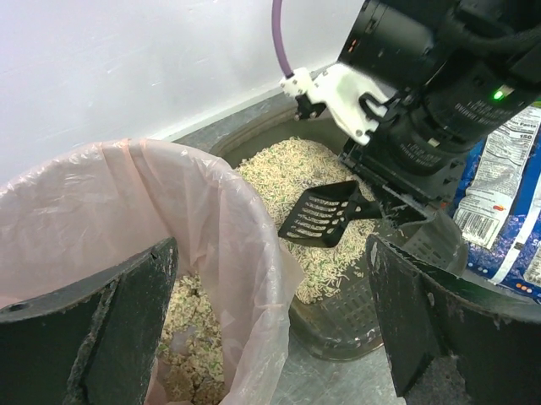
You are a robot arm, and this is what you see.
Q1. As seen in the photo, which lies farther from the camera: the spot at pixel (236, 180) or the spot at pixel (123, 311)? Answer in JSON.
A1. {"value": "spot at pixel (236, 180)"}

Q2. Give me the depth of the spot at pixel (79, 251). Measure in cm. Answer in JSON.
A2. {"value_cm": 32.5}

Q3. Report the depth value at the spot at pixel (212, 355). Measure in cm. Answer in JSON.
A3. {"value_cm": 41.1}

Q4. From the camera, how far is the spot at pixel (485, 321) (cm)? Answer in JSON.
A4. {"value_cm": 6.4}

